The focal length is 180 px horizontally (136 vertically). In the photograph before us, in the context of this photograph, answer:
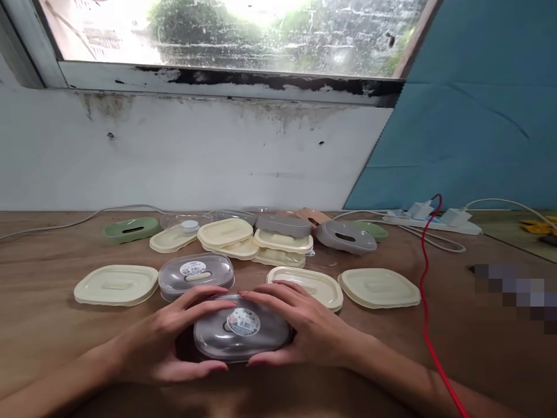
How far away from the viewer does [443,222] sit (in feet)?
2.309

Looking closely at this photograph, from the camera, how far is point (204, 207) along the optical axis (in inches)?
23.90

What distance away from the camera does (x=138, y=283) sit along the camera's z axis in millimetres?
299

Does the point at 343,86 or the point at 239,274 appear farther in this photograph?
the point at 343,86

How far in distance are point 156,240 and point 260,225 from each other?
267 mm

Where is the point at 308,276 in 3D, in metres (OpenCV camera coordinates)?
(0.056, 0.176, 0.383)

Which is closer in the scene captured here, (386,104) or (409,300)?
(409,300)

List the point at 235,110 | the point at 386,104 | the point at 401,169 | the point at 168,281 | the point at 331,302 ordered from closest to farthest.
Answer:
the point at 168,281 → the point at 331,302 → the point at 235,110 → the point at 386,104 → the point at 401,169

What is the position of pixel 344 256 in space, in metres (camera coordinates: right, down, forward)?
(0.152, 0.149, 0.480)

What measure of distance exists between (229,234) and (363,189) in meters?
0.516

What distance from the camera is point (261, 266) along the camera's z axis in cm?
39.6

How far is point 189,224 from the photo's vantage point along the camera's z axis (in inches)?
18.27

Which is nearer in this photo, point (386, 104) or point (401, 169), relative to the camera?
point (386, 104)

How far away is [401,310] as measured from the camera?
1.222ft

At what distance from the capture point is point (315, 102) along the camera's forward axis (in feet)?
1.717

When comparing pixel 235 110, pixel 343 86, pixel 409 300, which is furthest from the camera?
pixel 343 86

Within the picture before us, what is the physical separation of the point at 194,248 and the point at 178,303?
21.2 cm

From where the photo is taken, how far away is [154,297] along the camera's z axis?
0.287m

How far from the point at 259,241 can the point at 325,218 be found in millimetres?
252

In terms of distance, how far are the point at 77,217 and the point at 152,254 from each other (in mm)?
363

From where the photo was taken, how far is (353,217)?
72.9 centimetres

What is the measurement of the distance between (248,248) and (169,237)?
0.679 feet

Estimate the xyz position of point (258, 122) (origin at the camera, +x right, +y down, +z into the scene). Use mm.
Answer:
(-54, -296, 480)
